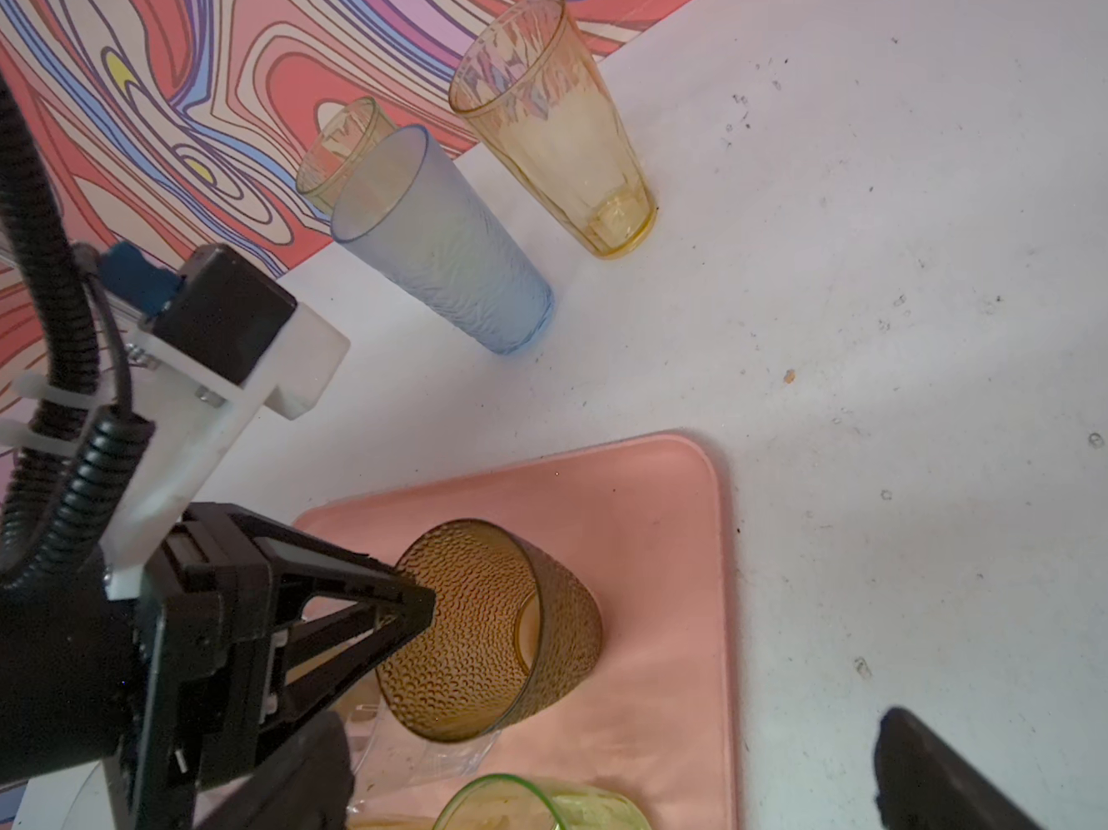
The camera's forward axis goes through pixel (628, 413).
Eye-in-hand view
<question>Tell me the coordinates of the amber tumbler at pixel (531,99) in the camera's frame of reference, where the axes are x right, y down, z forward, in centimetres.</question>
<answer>(-3.7, -16.1, 29.8)</answer>
